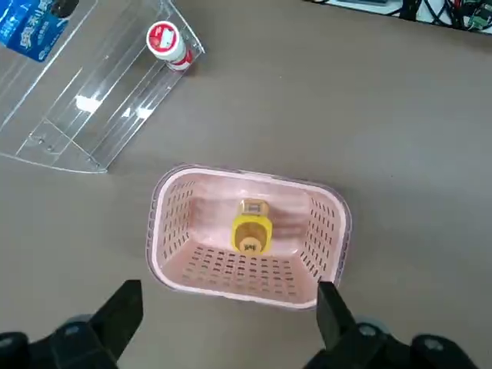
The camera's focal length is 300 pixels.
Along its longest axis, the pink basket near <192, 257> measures 299 mm.
